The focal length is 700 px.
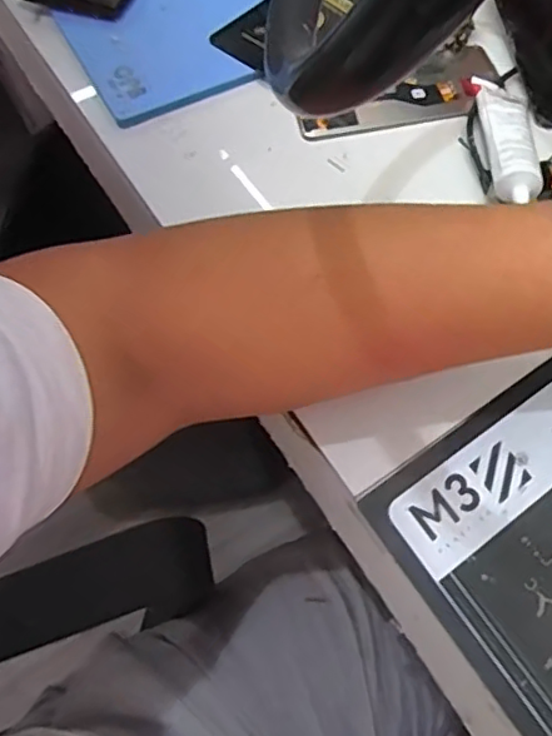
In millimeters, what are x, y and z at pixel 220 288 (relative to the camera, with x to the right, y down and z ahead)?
(-22, -35, 299)

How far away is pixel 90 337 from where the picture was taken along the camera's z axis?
11.21 inches

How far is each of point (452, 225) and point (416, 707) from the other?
419mm

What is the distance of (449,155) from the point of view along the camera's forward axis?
0.462 meters

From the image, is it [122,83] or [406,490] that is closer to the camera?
[406,490]

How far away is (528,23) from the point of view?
0.590 meters

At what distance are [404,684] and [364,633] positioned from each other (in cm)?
4.7

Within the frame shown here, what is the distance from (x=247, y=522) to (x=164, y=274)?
3.077 ft

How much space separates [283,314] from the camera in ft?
1.000

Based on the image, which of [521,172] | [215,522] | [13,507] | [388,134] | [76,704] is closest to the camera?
[13,507]

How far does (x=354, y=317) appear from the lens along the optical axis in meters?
0.300

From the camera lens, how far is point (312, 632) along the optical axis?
569 mm

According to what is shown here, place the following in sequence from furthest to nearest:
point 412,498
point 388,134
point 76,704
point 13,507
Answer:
1. point 76,704
2. point 388,134
3. point 412,498
4. point 13,507

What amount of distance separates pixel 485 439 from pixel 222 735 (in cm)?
30.6

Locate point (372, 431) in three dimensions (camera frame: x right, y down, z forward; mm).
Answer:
(54, 32, 382)

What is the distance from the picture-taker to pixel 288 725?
541 millimetres

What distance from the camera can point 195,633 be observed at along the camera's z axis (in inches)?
23.09

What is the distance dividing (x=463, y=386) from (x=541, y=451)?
55 mm

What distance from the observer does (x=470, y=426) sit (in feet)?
1.224

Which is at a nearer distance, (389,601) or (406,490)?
(406,490)

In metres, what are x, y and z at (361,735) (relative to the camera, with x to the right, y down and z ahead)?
(0.066, 0.264, 0.545)

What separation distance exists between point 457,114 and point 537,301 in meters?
0.247

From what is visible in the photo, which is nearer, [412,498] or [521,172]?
[412,498]
